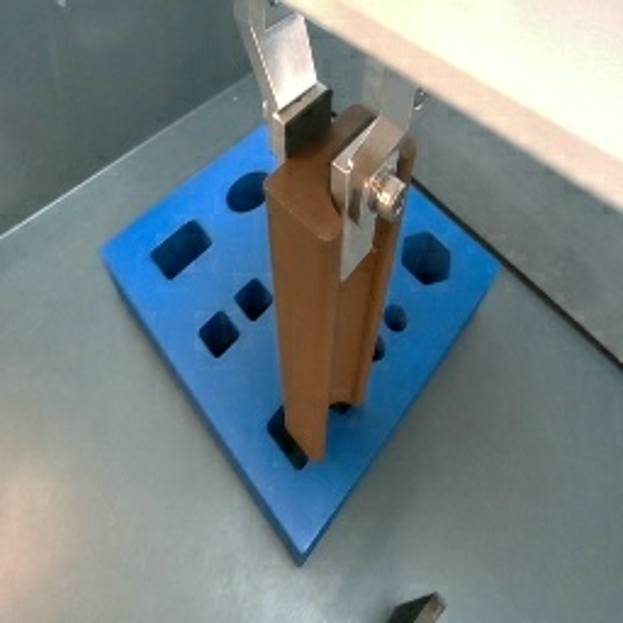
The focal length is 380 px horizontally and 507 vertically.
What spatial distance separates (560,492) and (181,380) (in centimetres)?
28.4

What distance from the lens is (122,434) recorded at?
0.933ft

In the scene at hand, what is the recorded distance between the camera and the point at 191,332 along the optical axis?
0.267 m

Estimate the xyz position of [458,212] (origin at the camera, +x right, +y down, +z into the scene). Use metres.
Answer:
(0.158, -0.076, 0.389)

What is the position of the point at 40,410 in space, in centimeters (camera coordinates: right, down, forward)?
(-20.3, 5.7, 28.9)

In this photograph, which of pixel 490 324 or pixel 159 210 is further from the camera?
pixel 490 324

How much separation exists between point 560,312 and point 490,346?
0.269ft

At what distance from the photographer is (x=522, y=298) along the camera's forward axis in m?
0.355

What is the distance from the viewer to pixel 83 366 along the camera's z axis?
0.306m

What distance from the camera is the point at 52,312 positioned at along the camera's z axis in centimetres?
32.6

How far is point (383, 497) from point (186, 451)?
5.79 inches

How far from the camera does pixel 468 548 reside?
0.262 meters

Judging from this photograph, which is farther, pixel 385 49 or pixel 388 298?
pixel 388 298

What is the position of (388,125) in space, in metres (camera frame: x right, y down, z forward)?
(0.024, -0.039, 0.107)

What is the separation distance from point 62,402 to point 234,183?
7.55 inches

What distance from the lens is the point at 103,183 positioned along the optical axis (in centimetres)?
39.4

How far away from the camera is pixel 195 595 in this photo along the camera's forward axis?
0.798 ft

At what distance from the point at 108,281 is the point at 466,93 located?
0.342m

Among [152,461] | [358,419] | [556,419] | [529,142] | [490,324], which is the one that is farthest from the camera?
[490,324]

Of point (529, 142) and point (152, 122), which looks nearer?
point (529, 142)

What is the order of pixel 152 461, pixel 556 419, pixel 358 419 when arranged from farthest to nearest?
pixel 556 419, pixel 152 461, pixel 358 419

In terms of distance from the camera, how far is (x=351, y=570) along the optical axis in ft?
0.831

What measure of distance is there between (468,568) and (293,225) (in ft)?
0.775
